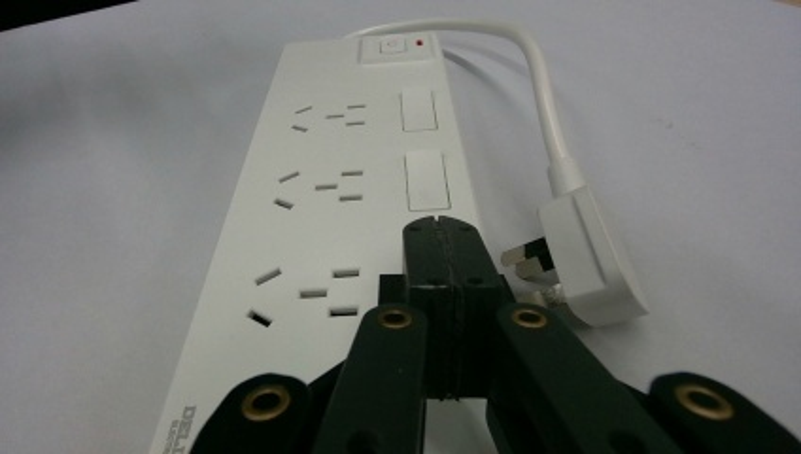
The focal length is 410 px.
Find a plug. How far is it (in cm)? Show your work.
Pixel: (579, 250)
Endpoints: (539, 213), (604, 324)
Size in pixels = sqrt((604 - 539)^2 + (324 - 213)^2) = 129 px
True size: about 3.5 cm
Depth = focal length * true size / size in pixels = 410 * 3.5 / 129 = 11.1 cm
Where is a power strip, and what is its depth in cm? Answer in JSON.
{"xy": [354, 169], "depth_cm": 14.9}
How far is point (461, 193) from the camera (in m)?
0.137
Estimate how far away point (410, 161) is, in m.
0.147
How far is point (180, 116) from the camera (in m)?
0.228
